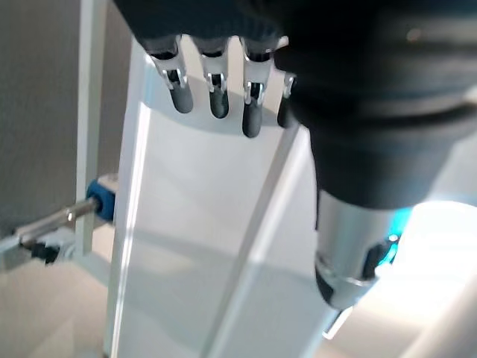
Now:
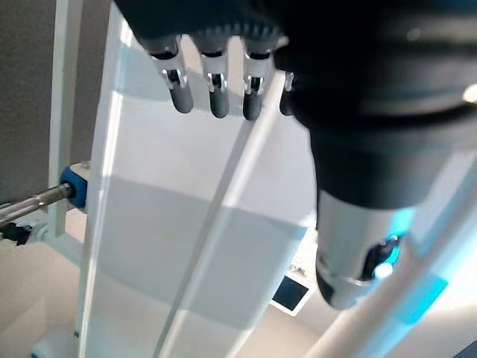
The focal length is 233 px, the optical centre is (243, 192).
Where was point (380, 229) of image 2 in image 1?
on the gripper
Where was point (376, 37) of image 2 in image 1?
on the gripper
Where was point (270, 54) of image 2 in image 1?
on the gripper
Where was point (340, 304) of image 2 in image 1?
on the gripper
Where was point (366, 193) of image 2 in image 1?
on the gripper
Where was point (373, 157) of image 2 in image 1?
on the gripper
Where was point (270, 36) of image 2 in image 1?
on the gripper
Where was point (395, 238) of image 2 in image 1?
on the gripper
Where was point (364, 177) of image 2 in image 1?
on the gripper
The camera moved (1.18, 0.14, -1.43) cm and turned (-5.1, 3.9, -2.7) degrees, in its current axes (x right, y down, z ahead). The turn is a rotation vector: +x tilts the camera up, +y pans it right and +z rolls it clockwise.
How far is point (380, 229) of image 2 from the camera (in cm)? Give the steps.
Match in image 1: it moves with the camera, so can't triangulate
Depth by eye ≈ 6.2 cm
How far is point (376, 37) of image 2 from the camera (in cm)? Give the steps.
Match in image 1: it moves with the camera, so can't triangulate
Depth by eye ≈ 4.1 cm
